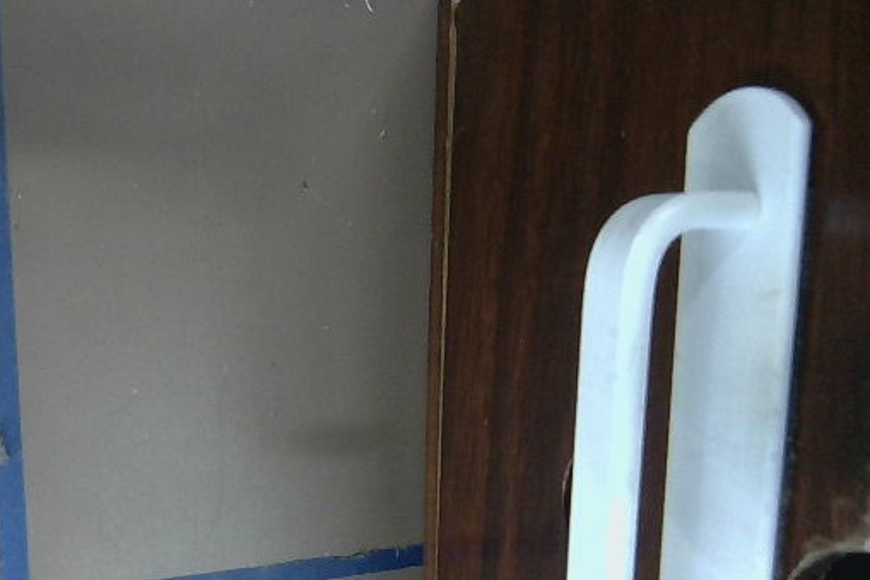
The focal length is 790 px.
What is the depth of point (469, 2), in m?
0.282
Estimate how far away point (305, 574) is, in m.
0.319
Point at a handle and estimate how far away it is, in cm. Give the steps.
Location: (739, 211)
Opposite edges: (576, 410), (786, 426)
Size in pixels = sqrt((786 - 576)^2 + (426 - 410)^2) = 211 px
Real size ≈ 4.0 cm
Depth = focal length * real size / size in pixels = 790 * 4.0 / 211 = 15.0 cm
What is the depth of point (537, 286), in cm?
24.5
